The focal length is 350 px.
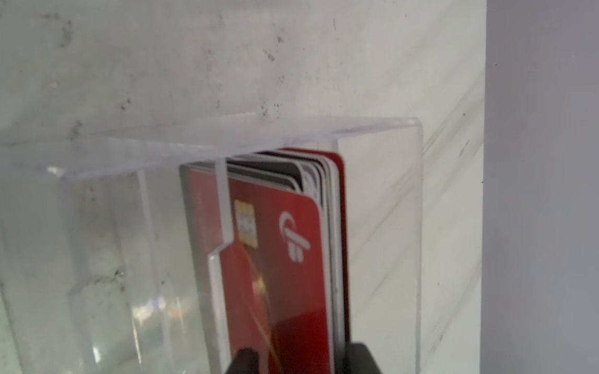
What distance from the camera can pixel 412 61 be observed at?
208 millimetres

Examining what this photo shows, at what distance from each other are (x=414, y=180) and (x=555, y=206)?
185 millimetres

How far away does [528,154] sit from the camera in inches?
12.72

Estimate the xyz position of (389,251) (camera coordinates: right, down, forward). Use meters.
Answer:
(0.057, 0.037, 0.224)

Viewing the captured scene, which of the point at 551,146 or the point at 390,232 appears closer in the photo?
the point at 390,232

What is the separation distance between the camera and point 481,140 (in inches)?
10.88

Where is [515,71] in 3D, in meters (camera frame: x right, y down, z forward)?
(0.194, -0.097, 0.311)

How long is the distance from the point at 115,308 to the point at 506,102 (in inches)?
13.51

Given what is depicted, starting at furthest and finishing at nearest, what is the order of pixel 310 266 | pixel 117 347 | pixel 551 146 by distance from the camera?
1. pixel 551 146
2. pixel 117 347
3. pixel 310 266

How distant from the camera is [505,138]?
333 millimetres

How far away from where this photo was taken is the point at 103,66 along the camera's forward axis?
0.112 meters

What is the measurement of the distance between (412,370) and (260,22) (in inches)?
9.72

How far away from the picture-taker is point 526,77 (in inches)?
12.05

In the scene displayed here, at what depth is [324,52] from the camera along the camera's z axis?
16.6 centimetres

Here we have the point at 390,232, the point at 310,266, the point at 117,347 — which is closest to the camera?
the point at 310,266

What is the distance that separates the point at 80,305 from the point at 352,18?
163 millimetres

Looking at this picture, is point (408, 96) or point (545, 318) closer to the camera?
point (408, 96)

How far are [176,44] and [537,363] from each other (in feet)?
1.477

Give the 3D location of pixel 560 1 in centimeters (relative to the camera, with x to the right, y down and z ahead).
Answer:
(20.8, -13.8, 27.3)

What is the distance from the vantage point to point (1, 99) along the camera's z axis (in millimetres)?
98

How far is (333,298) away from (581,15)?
1.049 feet

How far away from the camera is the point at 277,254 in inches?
3.47

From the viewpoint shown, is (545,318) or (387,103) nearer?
(387,103)
